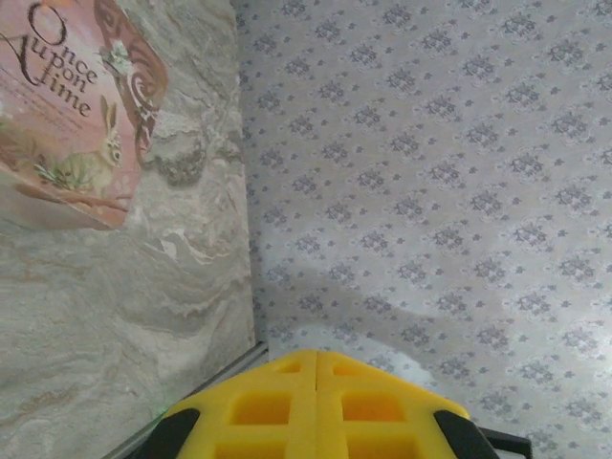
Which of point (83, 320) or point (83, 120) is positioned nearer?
point (83, 120)

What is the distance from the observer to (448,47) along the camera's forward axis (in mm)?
652

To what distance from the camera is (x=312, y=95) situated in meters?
0.727

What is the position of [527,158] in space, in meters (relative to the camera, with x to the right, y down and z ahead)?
(0.362, -0.120, 0.621)

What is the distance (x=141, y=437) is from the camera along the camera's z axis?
417 mm

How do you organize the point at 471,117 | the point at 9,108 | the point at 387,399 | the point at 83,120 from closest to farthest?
1. the point at 387,399
2. the point at 9,108
3. the point at 83,120
4. the point at 471,117

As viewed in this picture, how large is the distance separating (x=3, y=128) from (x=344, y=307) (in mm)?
594

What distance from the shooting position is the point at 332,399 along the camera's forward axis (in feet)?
0.218

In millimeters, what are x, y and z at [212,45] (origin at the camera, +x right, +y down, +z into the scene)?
(-162, -306, 618)

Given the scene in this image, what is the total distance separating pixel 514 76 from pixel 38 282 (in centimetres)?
71.9

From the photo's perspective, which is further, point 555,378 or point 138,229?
point 555,378

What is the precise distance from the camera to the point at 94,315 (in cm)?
37.4

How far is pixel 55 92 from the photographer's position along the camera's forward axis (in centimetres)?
25.6

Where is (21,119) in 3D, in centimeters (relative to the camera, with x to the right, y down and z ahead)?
(-18.1, -7.0, 23.3)

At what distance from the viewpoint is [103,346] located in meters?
0.382

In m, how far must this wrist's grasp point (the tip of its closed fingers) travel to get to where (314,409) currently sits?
0.030

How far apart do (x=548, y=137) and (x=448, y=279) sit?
0.287 metres

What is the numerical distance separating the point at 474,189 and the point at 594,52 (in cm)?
27.6

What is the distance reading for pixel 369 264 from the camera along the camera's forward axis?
2.308ft

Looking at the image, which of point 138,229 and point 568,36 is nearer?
point 138,229

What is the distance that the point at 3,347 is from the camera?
29.3cm

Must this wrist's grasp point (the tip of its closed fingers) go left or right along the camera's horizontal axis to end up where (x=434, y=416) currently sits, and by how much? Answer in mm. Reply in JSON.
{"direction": "right", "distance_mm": 19}

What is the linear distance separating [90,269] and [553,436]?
74.1 cm

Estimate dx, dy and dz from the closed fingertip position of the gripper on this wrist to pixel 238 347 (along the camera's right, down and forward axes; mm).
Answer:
(-126, 168, 556)

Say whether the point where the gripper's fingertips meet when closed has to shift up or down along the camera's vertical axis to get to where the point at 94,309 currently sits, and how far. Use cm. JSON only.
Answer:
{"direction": "down", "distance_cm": 4.5}

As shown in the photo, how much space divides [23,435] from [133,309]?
14.6 centimetres

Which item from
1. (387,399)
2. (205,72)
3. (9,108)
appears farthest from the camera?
(205,72)
